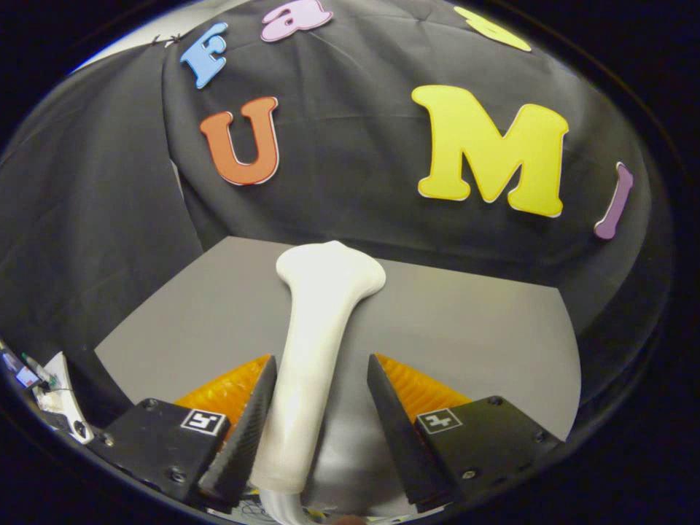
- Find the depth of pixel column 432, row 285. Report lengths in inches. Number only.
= 11.0
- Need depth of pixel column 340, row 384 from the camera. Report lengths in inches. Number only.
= 6.3
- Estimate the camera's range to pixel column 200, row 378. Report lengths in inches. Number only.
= 5.9
